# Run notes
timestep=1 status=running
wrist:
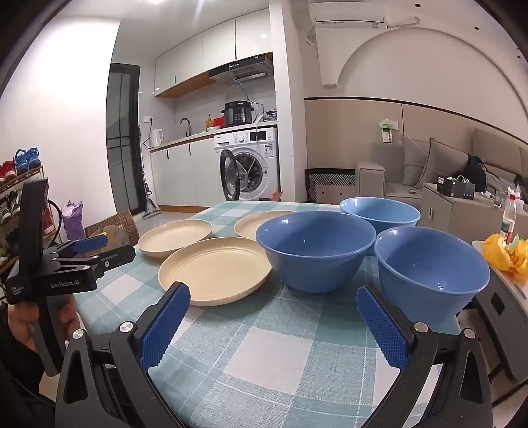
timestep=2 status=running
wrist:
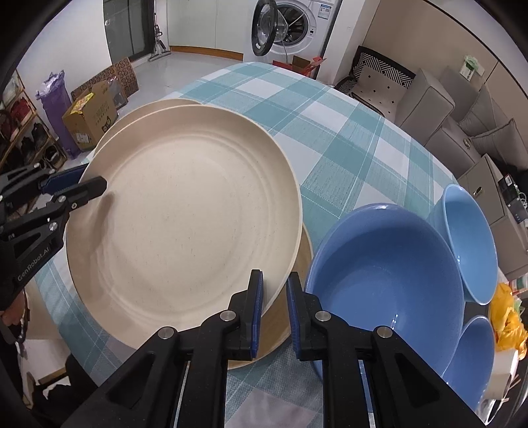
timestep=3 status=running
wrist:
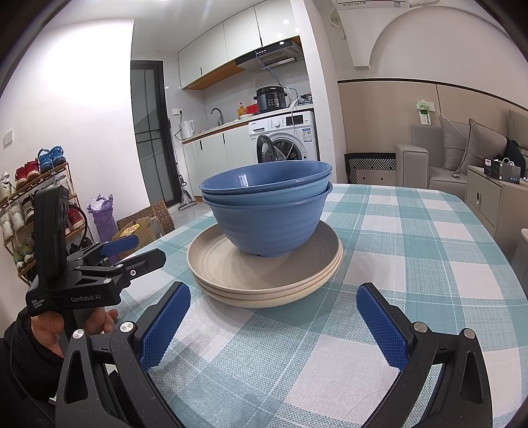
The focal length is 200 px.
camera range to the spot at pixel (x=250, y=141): 182.8 centimetres
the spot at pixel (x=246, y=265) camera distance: 24.7 centimetres
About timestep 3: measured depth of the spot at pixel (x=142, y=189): 143.0 centimetres
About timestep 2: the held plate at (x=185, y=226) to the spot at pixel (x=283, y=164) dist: 8.9 centimetres
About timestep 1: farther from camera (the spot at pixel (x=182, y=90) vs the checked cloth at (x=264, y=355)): the spot at pixel (x=182, y=90)
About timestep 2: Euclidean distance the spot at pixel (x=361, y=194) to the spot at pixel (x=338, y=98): 27.4 centimetres
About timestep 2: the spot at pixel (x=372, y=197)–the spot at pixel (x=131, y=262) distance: 29.4 centimetres
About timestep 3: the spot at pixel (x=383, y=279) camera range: 20.7 centimetres
